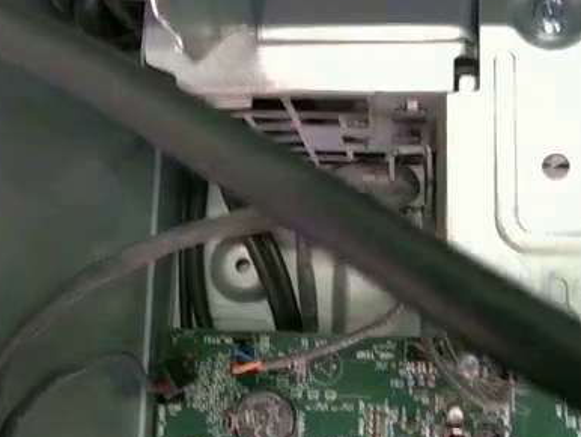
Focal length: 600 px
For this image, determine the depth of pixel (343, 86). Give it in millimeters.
132 millimetres.
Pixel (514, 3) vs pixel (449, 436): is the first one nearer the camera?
Yes.
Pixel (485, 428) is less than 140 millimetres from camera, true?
No.
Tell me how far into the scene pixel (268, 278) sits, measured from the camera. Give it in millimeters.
214 millimetres.
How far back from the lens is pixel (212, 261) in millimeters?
219 millimetres.
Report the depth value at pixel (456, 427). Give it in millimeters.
204 millimetres.
